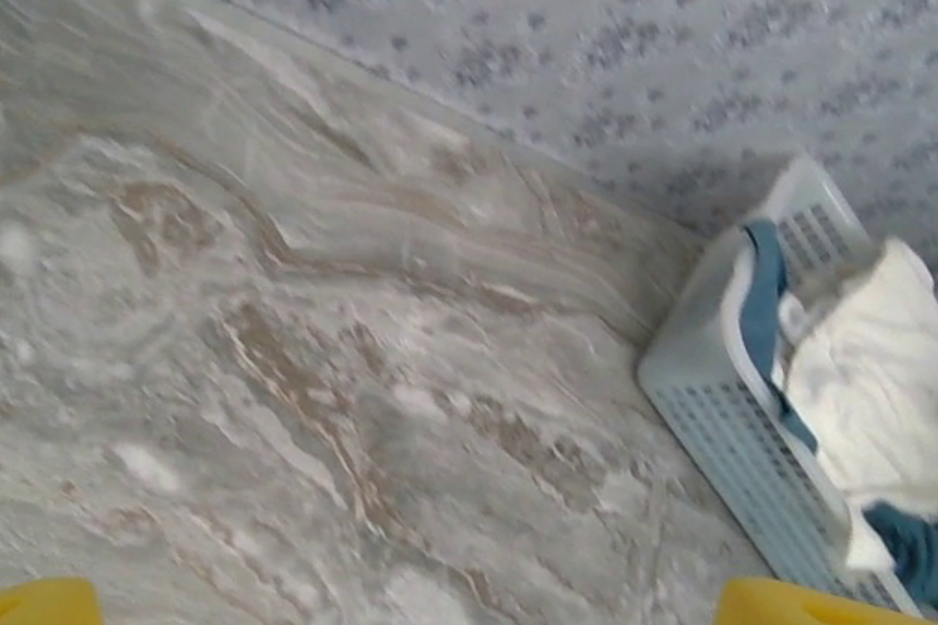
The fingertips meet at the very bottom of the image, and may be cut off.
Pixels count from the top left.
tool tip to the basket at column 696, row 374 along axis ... 350 mm
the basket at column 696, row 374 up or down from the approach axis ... down
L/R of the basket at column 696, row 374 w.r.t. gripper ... right
